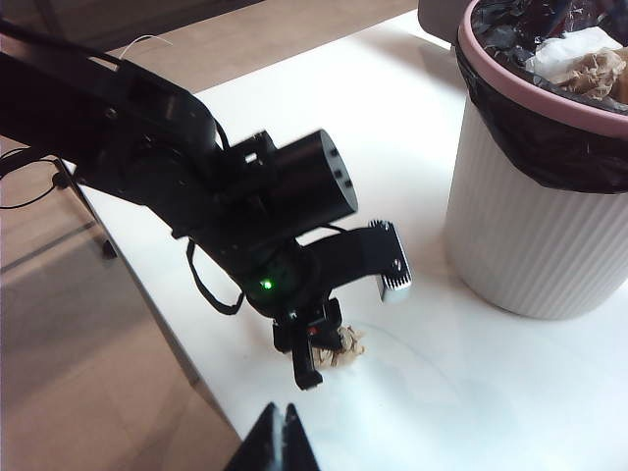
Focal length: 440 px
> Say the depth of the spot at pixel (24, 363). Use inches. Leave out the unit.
50
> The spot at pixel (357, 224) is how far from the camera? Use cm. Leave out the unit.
57
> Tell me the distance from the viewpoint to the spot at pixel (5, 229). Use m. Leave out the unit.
1.63
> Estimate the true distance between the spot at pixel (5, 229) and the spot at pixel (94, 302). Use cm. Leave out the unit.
55
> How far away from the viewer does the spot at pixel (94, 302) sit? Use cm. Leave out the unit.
140
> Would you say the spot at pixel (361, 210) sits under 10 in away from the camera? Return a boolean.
False
